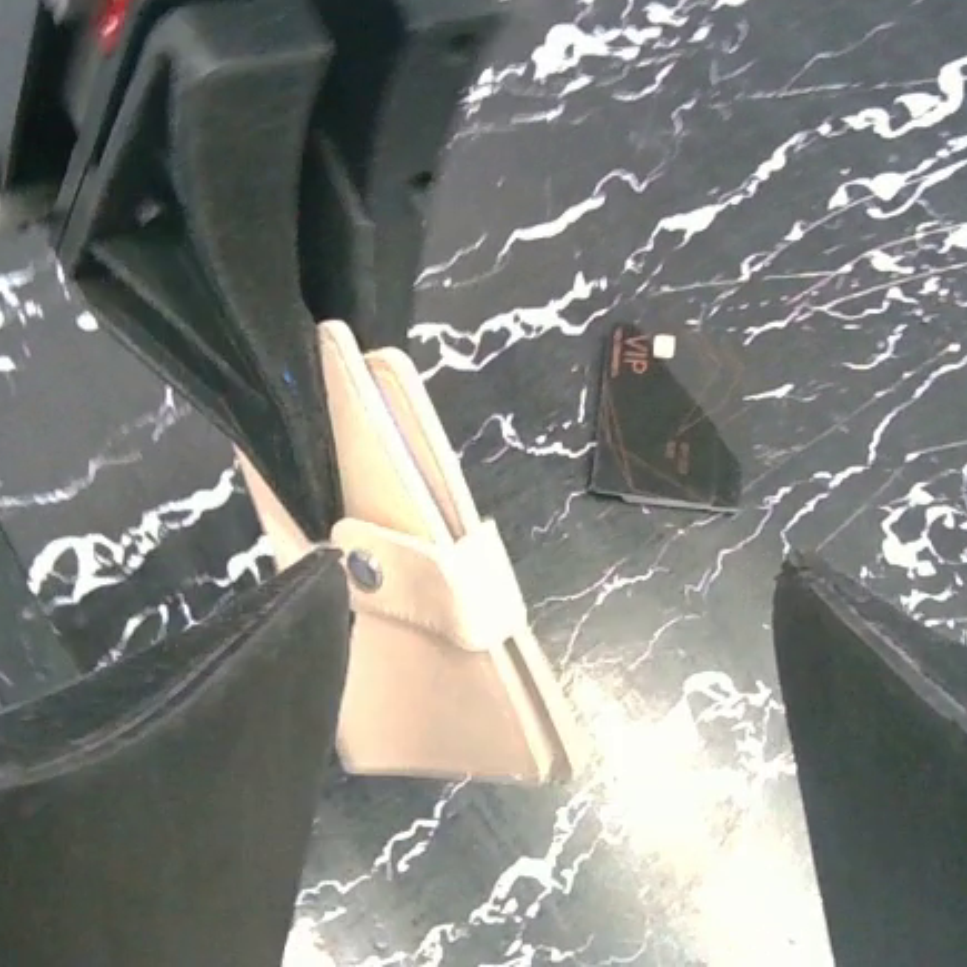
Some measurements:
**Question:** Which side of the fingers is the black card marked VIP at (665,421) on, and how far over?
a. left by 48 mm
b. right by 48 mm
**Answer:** b

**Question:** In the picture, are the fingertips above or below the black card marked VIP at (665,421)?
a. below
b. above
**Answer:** a

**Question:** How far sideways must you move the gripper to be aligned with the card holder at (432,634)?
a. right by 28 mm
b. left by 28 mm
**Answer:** b

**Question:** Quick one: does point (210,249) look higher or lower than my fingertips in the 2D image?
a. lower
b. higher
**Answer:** b

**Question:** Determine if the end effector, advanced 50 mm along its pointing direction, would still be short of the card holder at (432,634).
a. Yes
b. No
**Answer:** b

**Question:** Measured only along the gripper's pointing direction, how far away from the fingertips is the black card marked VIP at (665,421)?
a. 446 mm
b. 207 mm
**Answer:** b

